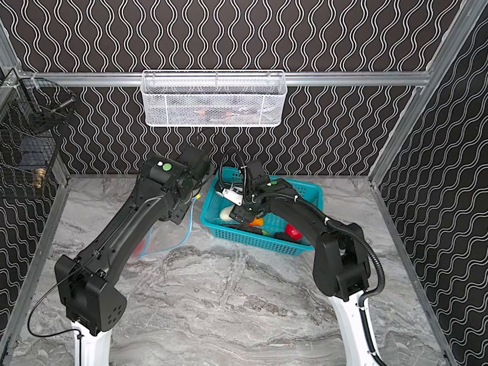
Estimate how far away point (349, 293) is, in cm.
62.7
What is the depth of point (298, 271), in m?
0.983
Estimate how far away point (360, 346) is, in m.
0.643
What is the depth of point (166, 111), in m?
0.900
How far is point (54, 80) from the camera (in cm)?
94.1
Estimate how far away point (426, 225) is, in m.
0.974
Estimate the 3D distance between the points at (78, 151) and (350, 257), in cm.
97.1
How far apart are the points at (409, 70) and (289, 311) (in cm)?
76.9
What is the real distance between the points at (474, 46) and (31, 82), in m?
1.174
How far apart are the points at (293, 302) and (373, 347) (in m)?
0.288
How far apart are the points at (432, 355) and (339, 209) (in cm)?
50.0
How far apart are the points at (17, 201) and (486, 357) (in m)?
1.290
